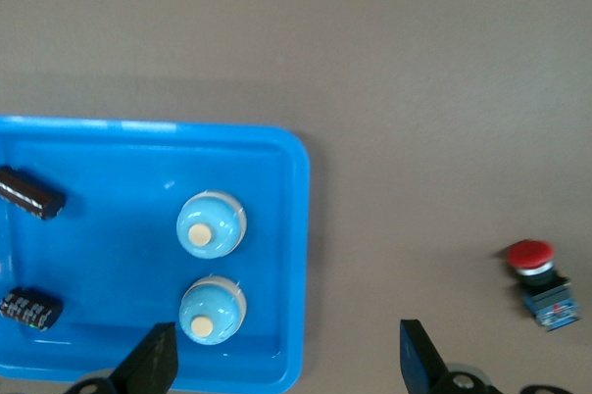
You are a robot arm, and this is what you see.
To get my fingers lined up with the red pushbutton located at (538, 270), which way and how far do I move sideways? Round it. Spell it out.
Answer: right by twenty-one centimetres
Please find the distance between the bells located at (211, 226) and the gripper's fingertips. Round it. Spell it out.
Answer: nineteen centimetres
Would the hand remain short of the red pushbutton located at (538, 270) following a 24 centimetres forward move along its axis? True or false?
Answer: false
